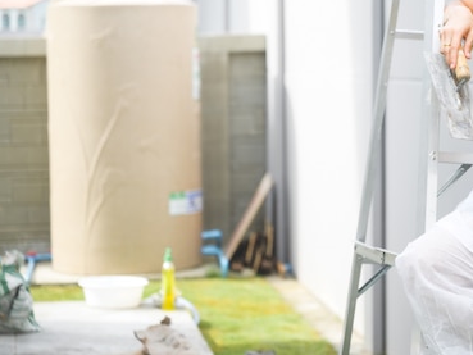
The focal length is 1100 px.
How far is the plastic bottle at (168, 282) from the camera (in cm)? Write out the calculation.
Opposite edges: (166, 247), (169, 310)
Actual span ≈ 31.4 cm
Apparent span = √((169 - 166)² + (310 - 247)²) = 63 px
Depth = focal length · actual span / apparent span = 1100 · 31.4 / 63 = 548.3 cm
